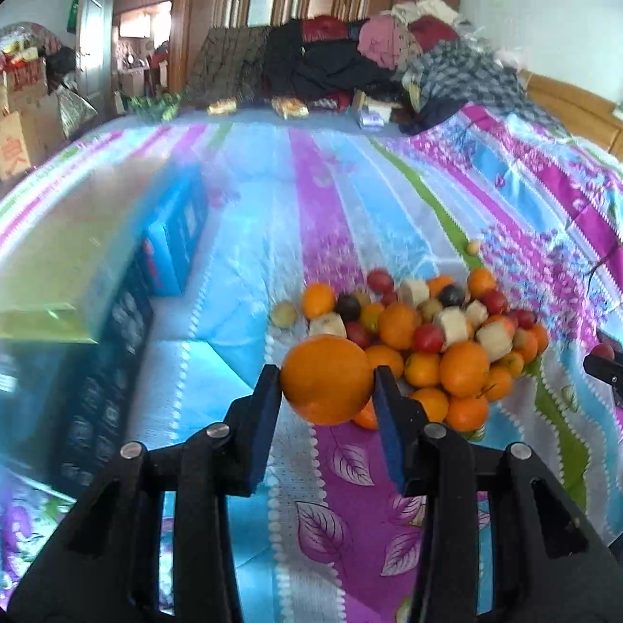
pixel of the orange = (327,379)
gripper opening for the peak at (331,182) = no peak in this image
